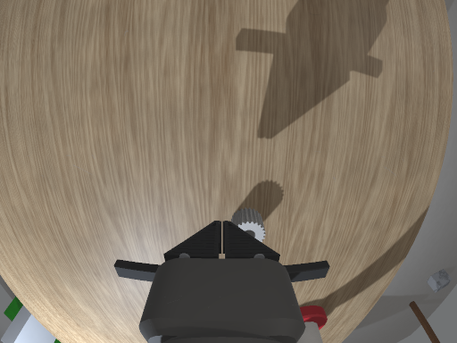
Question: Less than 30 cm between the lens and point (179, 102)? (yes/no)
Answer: Yes

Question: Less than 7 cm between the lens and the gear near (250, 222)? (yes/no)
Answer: No

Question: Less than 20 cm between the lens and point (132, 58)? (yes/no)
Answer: Yes

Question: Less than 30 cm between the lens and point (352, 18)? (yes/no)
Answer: Yes

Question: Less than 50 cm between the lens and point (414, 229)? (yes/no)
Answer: Yes

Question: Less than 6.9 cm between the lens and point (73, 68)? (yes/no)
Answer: No

